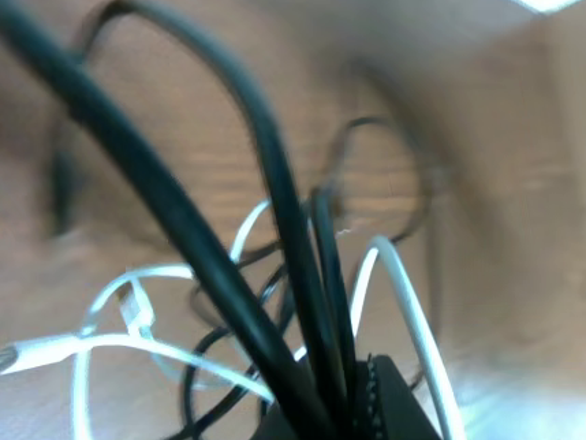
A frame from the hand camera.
Q: What is the distance between the camera and the surface at (362, 104)?
A: I'd say 44.5 cm.
Q: What is the distance between the camera and the surface at (224, 114)?
A: I'd say 34.4 cm.
Q: What is the distance between the camera and the surface at (51, 319)?
A: I'd say 25.6 cm.
Q: What is the distance between the camera and the surface at (361, 111)?
A: I'd say 44.2 cm.
Q: What is the distance between the camera and the surface at (379, 402)?
A: I'd say 7.0 cm.
Q: What is the distance between the camera and the surface at (560, 431)?
A: I'd say 62.6 cm.
Q: What distance separates the surface at (579, 63) from the camera?
A: The depth is 80.2 cm.
Q: Using depth, how far is the surface at (560, 431) from the surface at (361, 111)?
A: approx 58.0 cm
